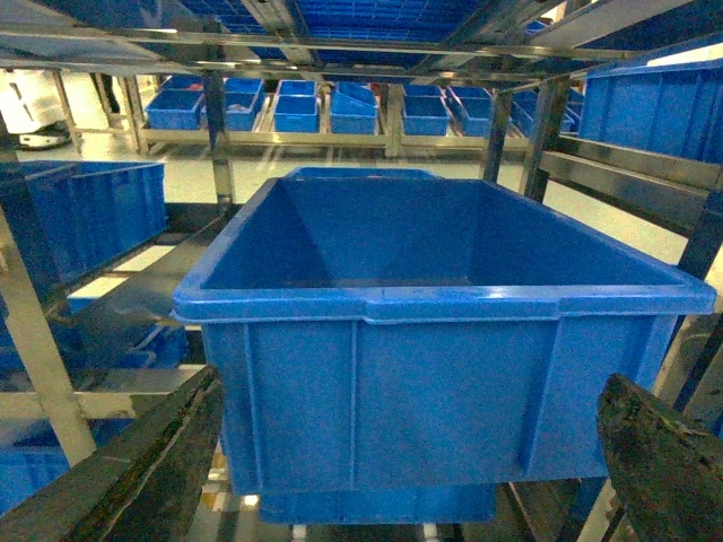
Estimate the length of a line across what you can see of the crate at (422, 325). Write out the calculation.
Physical size ≈ 31.0 cm
Opposite edges: (205, 335), (678, 315)
Apparent size = √((678 − 205)² + (335 − 315)²) = 473 px
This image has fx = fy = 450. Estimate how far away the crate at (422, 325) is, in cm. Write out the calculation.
Depth = focal length × physical size ÷ apparent size = 450 × 31.0 ÷ 473 = 29.5 cm
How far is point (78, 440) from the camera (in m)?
0.496
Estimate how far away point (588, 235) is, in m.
0.429
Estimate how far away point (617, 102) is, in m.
1.014
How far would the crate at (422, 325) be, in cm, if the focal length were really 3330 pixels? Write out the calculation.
Depth = focal length × physical size ÷ apparent size = 3330 × 31.0 ÷ 473 = 218.2 cm
